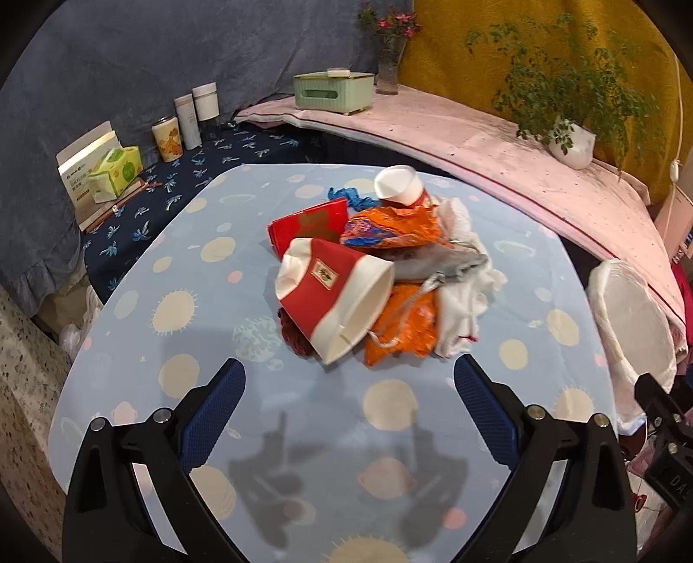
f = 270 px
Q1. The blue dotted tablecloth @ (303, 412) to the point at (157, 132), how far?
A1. I'd say 829mm.

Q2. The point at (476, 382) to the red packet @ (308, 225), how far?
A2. I'd say 245mm.

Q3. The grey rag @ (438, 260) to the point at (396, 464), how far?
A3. I'd say 163mm.

